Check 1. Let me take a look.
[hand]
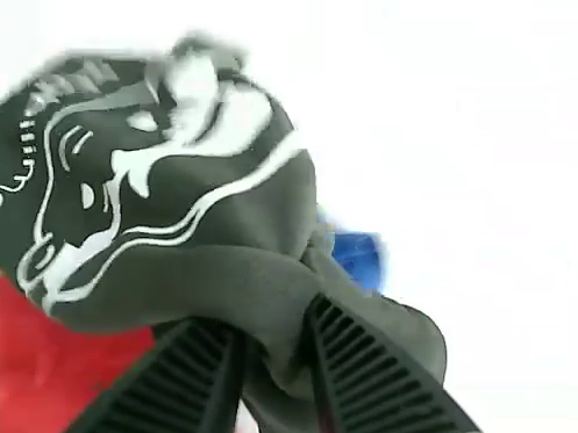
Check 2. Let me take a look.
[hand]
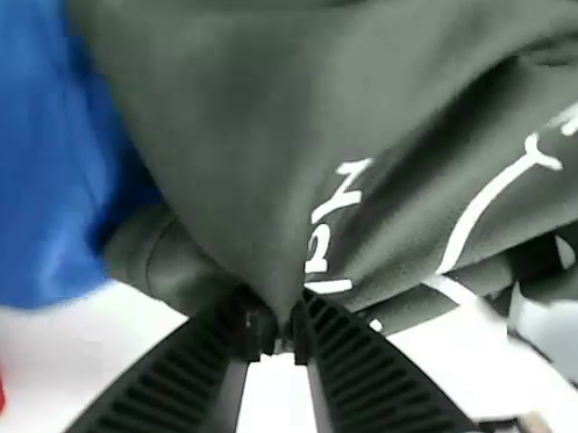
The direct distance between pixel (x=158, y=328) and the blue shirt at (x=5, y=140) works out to 0.089 metres.
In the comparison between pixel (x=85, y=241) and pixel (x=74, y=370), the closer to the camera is pixel (x=85, y=241).
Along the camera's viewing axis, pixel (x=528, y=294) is 0.184 metres out.
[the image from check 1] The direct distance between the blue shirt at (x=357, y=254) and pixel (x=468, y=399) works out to 0.099 metres.
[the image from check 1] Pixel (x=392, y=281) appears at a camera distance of 0.296 metres.
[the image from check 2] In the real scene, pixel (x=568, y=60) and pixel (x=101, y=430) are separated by 0.145 metres, point to point.
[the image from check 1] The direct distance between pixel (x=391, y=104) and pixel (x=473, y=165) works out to 0.058 metres.
